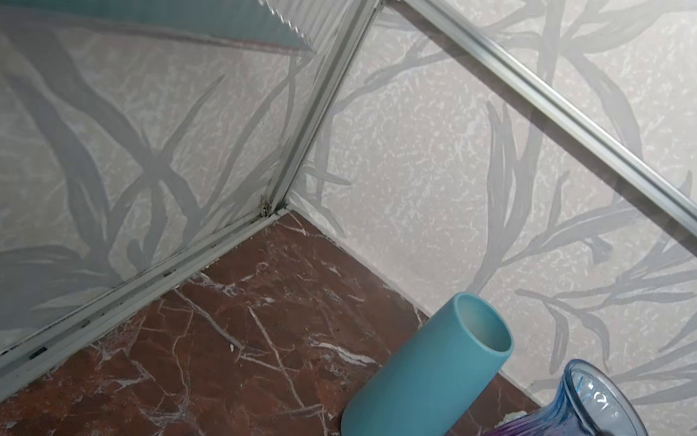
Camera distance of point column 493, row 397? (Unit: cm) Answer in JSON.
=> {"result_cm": 61.5}
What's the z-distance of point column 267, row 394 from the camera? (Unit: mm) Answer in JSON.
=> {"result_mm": 445}
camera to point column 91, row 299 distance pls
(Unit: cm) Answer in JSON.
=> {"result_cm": 48.5}
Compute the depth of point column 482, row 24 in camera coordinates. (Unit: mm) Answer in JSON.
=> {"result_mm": 547}
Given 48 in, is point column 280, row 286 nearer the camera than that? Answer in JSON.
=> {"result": true}
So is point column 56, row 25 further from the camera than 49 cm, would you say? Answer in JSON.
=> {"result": false}
